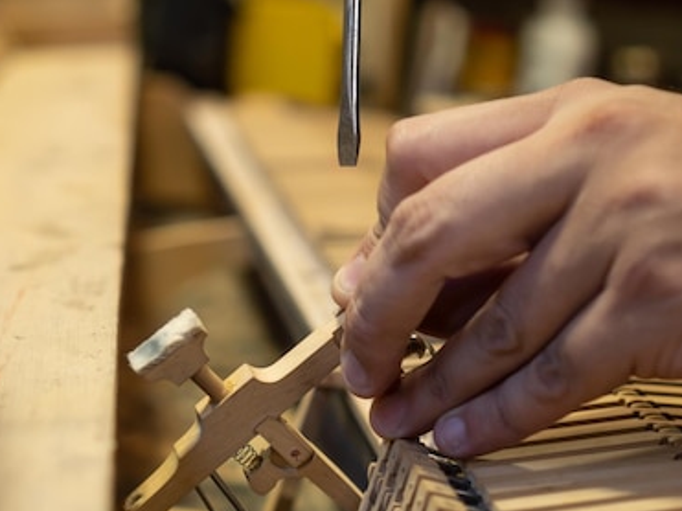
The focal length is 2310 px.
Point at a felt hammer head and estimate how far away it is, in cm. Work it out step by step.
Pixel: (171, 350)
Opposite edges: (138, 374), (204, 328)
Apparent size = √((204 − 138)² + (374 − 328)²) = 80 px
Actual size ≈ 3.0 cm
Distance from the camera = focal length × actual size / apparent size = 2310 × 3.0 / 80 = 86.6 cm
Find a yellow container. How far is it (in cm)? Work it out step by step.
Pixel: (287, 45)
Opposite edges: (238, 13), (339, 78)
Apparent size = √((339 − 238)² + (78 − 13)²) = 120 px
Actual size ≈ 11.0 cm
Distance from the camera = focal length × actual size / apparent size = 2310 × 11.0 / 120 = 211.8 cm
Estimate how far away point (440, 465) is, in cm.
88.2
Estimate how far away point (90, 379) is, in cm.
88.1
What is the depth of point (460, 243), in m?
0.848
